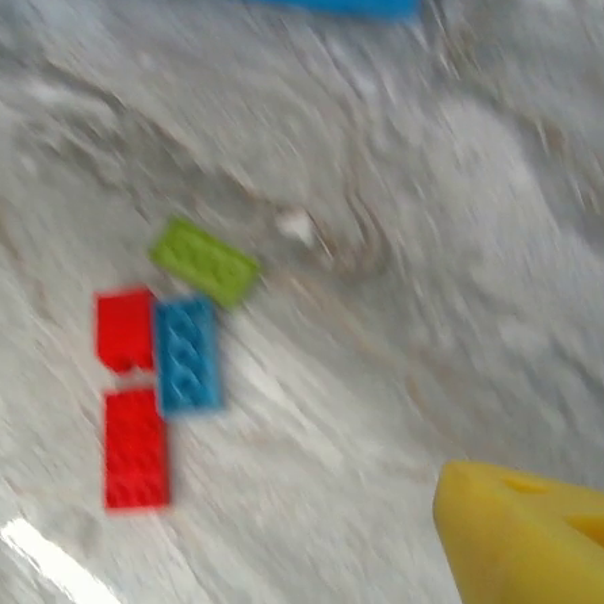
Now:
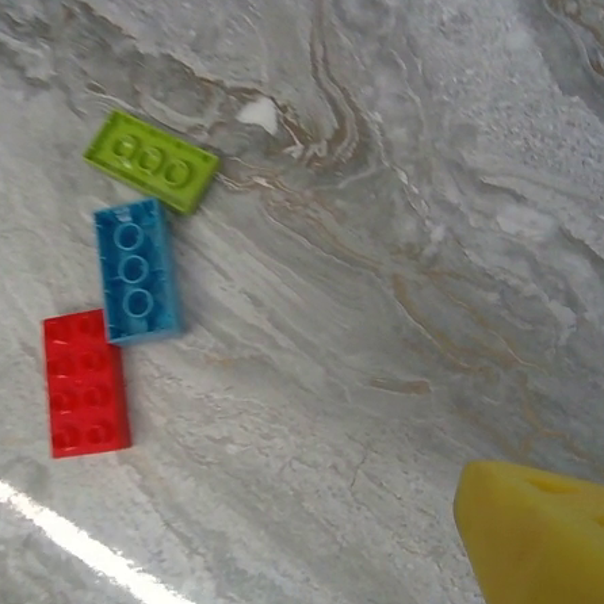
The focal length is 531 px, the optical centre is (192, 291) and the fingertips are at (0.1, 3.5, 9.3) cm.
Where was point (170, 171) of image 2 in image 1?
[219, 271]
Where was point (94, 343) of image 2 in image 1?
[146, 416]
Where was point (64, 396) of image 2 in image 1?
[118, 459]
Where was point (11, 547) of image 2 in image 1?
[60, 589]
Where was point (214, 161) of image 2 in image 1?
[257, 266]
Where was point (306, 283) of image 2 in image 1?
[330, 376]
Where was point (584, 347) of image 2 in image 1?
[573, 449]
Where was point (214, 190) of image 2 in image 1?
[255, 289]
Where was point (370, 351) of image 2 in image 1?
[383, 440]
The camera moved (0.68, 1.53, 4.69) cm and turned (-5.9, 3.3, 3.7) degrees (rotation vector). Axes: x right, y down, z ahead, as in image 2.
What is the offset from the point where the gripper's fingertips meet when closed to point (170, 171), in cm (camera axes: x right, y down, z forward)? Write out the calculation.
Match in image 1: (219, 271)
Lens distortion: small
Without the rotation = (219, 271) rotated by (5.9, -3.3, -3.7) degrees = (185, 215)
Parallax in y = 215 - 171 = 44 px
Pixels from centre = 215 - 291 = -76 px
Depth = (focal length · move down - pixels from centre · move ahead) / parallax = (531 · 1.53 - (-76) · 4.69) / 44 = (812.43 - (-356.44)) / 44 = 1168.87 / 44 = 26.6 cm
Right of the camera = (x - centre x) · depth / focal length = (170 - 192) · 26.6 / 531 = -1.1 cm
Down from the camera = (y - centre y) · depth / focal length = (171 - 291) · 26.6 / 531 = -6.0 cm
From the fingertips = (right, down, depth) - fingertips = (-1.1, -6.0, 26.6) - (0.1, 3.5, 9.3) = (-1.2, -9.5, 17.3) cm
Between the fingers? no
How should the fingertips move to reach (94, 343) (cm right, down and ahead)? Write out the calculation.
Match in image 1: (146, 416)
Lens distortion: small
Without the rotation = (146, 416) rotated by (5.9, -3.3, -3.7) degrees = (122, 364)
Parallax in x = 122 - 94 = 28 px
Pixels from centre = 122 - 192 = -70 px
Depth = (focal length · move right - pixels from centre · move ahead) / parallax = (531 · 0.68 - (-70) · 4.69) / 28 = (361.08 - (-328.3)) / 28 = 689.38 / 28 = 24.6 cm
Right of the camera = (x - centre x) · depth / focal length = (94 - 192) · 24.6 / 531 = -4.5 cm
Down from the camera = (y - centre y) · depth / focal length = (343 - 291) · 24.6 / 531 = 2.4 cm
From the fingertips = (right, down, depth) - fingertips = (-4.5, 2.4, 24.6) - (0.1, 3.5, 9.3) = (-4.6, -1.1, 15.3) cm
Between the fingers? no
